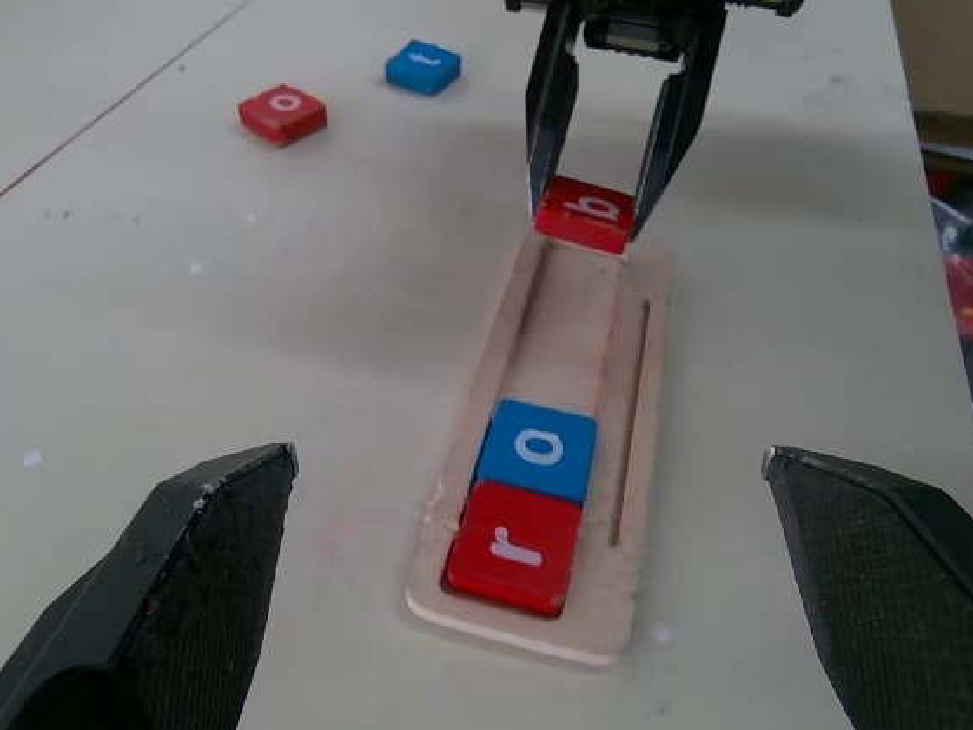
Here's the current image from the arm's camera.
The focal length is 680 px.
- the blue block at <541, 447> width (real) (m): 0.031
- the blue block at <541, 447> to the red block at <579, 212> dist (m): 0.090
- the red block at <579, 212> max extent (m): 0.032
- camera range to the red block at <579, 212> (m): 0.233
